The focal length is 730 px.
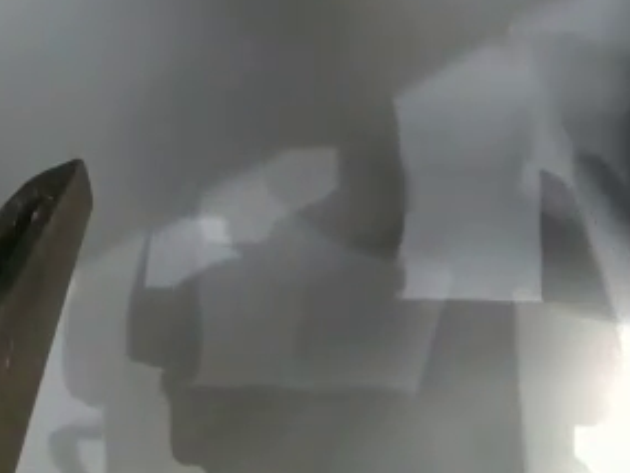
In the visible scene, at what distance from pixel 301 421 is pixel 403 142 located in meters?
0.071

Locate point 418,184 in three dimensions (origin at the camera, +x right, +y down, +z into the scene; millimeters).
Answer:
(25, -13, 174)

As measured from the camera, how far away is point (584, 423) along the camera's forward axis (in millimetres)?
158

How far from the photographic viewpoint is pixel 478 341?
164mm

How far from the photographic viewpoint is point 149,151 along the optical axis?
18.5cm

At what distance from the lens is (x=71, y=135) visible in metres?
0.189

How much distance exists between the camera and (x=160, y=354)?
0.172 meters

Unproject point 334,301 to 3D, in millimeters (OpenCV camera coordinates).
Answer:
(5, 15, 170)

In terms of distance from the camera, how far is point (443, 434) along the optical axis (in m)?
0.160

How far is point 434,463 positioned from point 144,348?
0.072 metres

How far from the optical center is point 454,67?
18.0 cm

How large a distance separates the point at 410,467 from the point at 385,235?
0.053m

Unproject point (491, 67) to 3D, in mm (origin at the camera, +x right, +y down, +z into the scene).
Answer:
(44, -42, 179)

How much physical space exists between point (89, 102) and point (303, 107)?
5.7 centimetres

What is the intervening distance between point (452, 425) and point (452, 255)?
39mm

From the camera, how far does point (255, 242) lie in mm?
176

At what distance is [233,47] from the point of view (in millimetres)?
189
